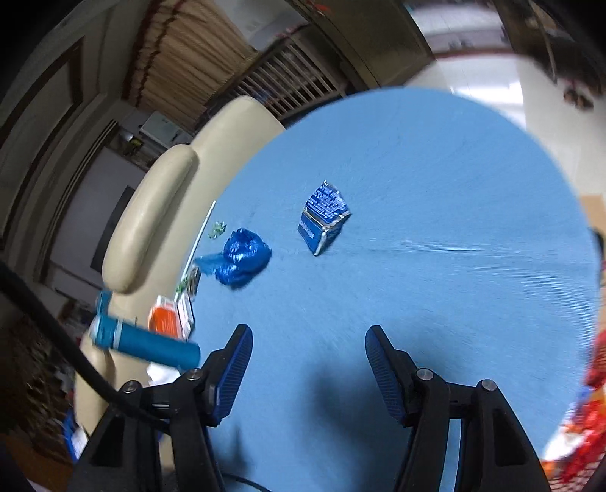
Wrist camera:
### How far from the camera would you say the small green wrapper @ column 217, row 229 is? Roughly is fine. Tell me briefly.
The small green wrapper @ column 217, row 229 has a depth from the camera of 0.55 m.

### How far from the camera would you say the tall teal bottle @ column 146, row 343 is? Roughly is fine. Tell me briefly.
The tall teal bottle @ column 146, row 343 has a depth from the camera of 0.32 m.

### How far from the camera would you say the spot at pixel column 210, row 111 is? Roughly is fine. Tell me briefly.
The spot at pixel column 210, row 111 has a depth from the camera of 2.61 m.

